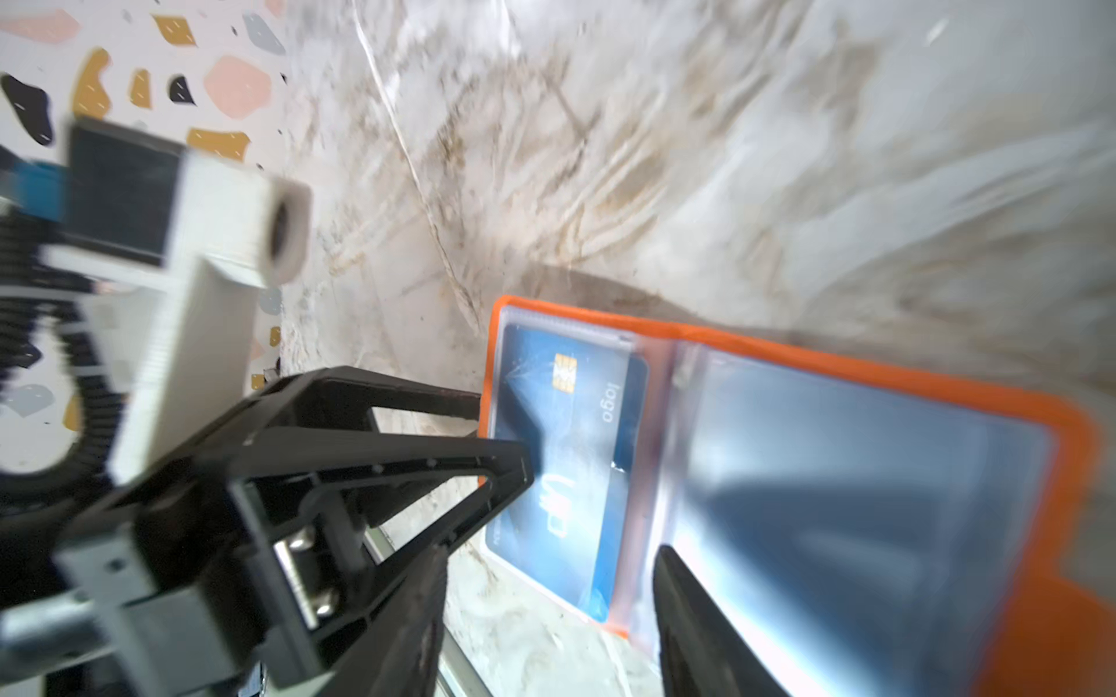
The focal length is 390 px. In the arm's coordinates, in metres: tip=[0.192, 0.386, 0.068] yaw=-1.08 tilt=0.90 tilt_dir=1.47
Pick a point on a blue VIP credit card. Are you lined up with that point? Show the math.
Blue VIP credit card: pixel (571, 385)
Where the gripper would land if it went straight down: (632, 519)
Gap right in the image ≈ -0.020 m
Gap up in the image ≈ 0.038 m
Image right, in the arm's axes = (cos(yaw), sin(yaw)) = (cos(-1.08), sin(-1.08)) = (0.471, -0.882)
Image up, in the arm's axes = (-sin(yaw), cos(yaw)) = (0.882, 0.471)
Move = gap right · image right + gap up · image up = -0.020 · (0.471, -0.882) + 0.038 · (0.882, 0.471) = (0.024, 0.036) m
Target = tip + move = (0.192, 0.386) + (0.024, 0.036) = (0.216, 0.422) m
Distance to move = √(0.024² + 0.036²) = 0.043 m
Lined up (within 0.02 m)? 0.043 ≥ 0.02, so no
